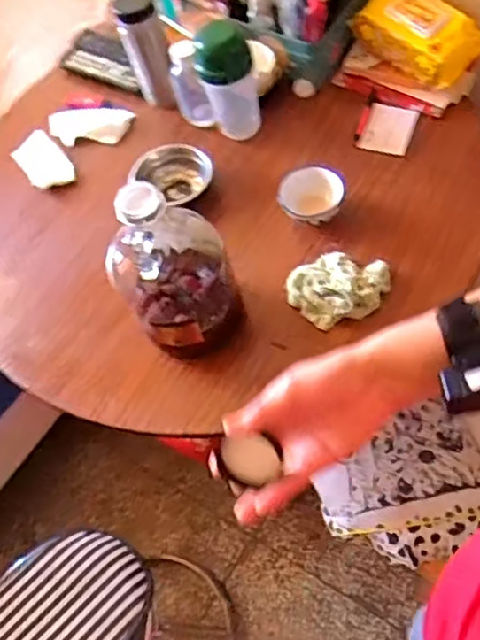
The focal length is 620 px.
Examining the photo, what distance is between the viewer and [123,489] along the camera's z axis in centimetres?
160.9

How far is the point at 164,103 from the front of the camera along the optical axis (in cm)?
115.0

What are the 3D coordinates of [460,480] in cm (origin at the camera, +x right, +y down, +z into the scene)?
(38.7, 28.2, 103.8)

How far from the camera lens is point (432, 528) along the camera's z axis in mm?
1002

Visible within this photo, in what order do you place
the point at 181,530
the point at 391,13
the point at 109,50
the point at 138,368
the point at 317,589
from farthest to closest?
the point at 181,530
the point at 317,589
the point at 109,50
the point at 391,13
the point at 138,368

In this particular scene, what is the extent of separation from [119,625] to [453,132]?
38.87 inches

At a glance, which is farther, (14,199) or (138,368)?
(14,199)

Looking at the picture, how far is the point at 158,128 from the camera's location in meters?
1.143

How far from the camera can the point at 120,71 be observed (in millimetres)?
1200

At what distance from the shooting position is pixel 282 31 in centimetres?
108.9

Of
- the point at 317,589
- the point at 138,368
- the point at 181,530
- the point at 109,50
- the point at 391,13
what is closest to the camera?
the point at 138,368

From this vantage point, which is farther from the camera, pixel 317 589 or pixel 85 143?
pixel 317 589

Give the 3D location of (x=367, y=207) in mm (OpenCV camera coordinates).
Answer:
(205, -177, 982)

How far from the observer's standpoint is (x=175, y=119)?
3.761 feet

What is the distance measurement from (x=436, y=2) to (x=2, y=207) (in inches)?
31.16

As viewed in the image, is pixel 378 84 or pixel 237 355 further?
pixel 378 84

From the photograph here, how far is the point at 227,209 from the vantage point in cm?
111.5

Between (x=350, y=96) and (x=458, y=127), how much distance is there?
20.2 centimetres

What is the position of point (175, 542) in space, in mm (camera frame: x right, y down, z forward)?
(-151, 546, 1519)

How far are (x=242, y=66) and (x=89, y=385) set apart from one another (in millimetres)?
518

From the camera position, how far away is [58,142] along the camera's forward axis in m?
1.133

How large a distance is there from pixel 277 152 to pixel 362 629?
1035 mm

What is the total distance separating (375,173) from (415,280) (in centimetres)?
21.4
